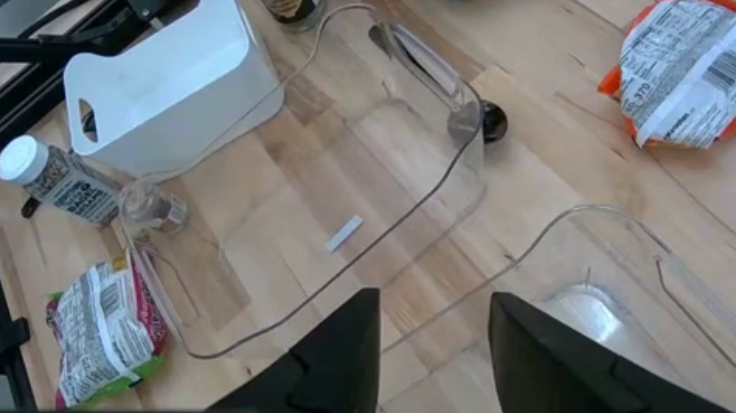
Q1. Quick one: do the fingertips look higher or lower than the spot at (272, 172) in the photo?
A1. lower

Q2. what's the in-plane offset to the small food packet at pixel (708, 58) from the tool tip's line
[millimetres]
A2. 216 to the right / 43 up

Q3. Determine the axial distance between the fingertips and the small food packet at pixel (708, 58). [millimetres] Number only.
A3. 281

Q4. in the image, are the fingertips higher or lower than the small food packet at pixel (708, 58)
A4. lower

